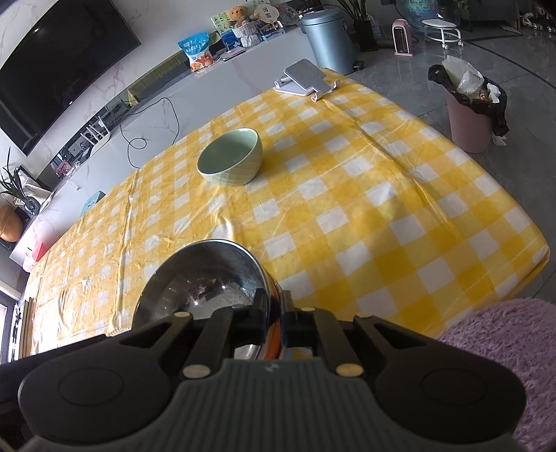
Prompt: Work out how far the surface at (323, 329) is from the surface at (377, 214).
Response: 20.2 centimeters

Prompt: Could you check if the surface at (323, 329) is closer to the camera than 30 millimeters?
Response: no

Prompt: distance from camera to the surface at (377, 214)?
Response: 25.4 centimeters

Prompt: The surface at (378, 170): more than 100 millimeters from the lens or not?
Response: yes

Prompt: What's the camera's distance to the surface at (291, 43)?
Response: 122.5 centimeters

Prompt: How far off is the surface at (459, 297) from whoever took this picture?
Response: 17.8 centimeters

